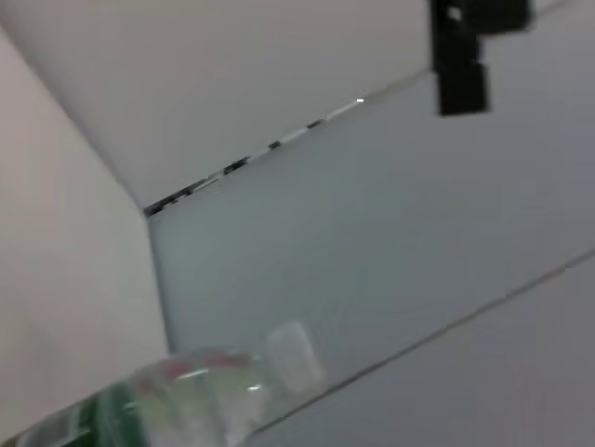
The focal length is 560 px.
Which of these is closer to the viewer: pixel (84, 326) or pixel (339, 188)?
pixel (84, 326)
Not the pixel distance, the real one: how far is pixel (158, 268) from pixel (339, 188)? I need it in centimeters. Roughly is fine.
25cm
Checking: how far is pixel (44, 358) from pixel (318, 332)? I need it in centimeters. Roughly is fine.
28cm
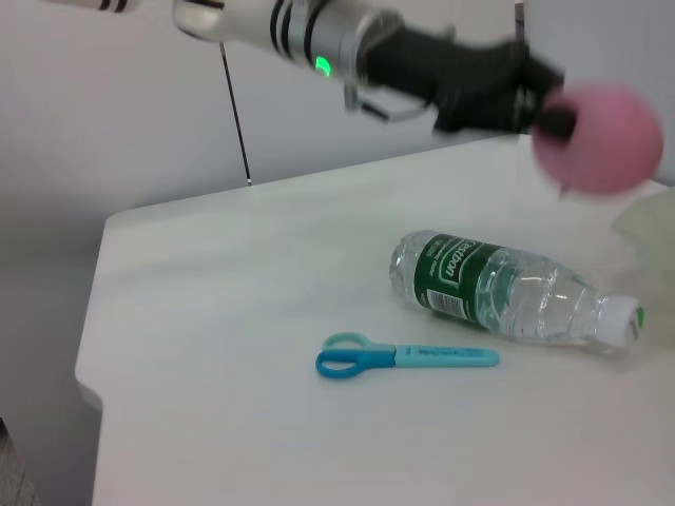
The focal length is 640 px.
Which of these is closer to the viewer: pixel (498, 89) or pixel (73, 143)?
pixel (498, 89)
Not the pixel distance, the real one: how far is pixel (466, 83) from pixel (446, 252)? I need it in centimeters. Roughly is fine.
12cm
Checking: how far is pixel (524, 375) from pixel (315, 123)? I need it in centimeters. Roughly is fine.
56cm
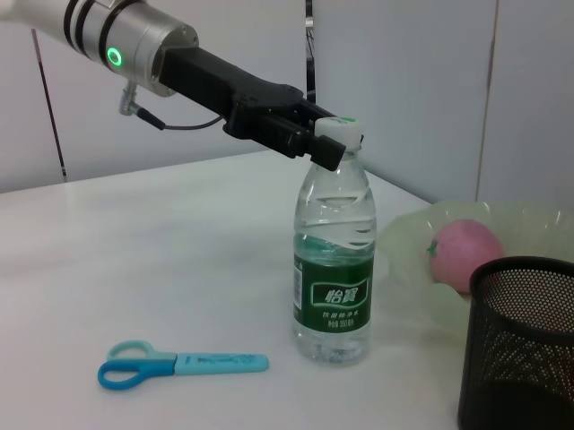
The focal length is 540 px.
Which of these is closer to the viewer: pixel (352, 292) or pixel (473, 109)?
pixel (352, 292)
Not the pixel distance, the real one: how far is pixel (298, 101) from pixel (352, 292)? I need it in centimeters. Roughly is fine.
14cm
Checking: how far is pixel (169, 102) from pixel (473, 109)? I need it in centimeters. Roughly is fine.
46cm
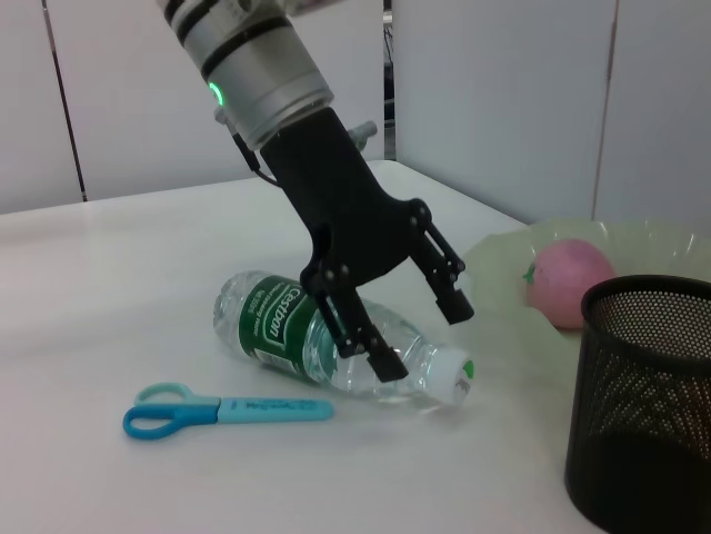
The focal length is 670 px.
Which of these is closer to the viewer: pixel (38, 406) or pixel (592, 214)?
pixel (38, 406)
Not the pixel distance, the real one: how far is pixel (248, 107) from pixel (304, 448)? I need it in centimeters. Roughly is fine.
19cm
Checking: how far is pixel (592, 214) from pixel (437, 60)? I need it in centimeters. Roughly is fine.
30cm
